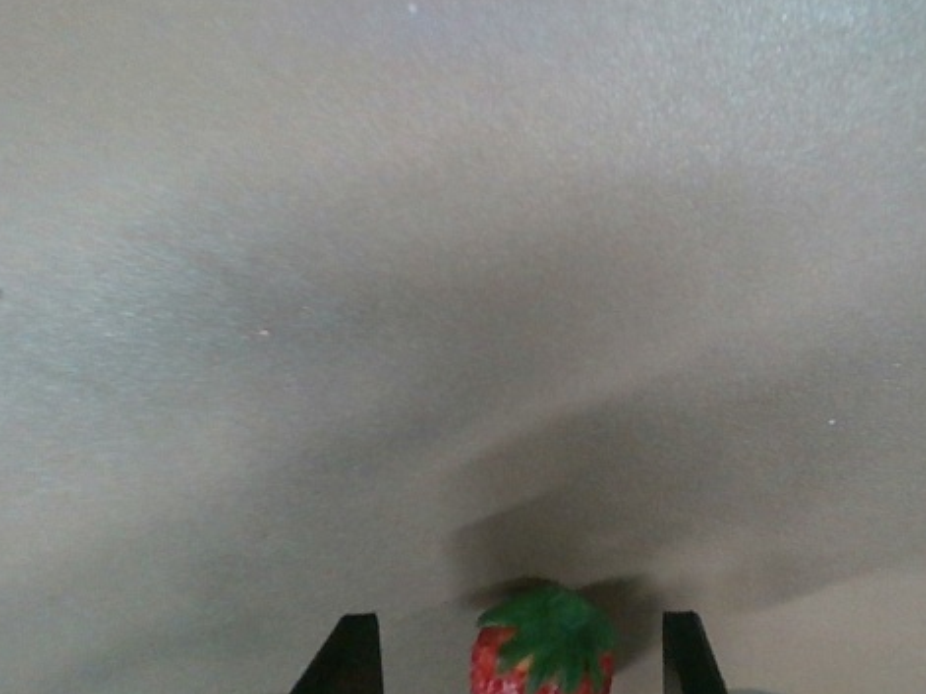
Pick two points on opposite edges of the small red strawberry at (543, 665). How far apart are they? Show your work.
True size ≈ 3.0 cm
Edge pixels: (473, 660), (612, 670)
Size in the image = sqrt((612 - 473)^2 + (670 - 660)^2) = 139 px
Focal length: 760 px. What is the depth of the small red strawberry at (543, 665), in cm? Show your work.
Depth = focal length * true size / size in the image = 760 * 3.0 / 139 = 16.4 cm
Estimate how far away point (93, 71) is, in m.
0.149
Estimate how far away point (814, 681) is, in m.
0.185
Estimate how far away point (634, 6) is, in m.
0.144
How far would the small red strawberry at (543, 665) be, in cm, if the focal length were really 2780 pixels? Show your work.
Depth = focal length * true size / size in the image = 2780 * 3.0 / 139 = 60.0 cm
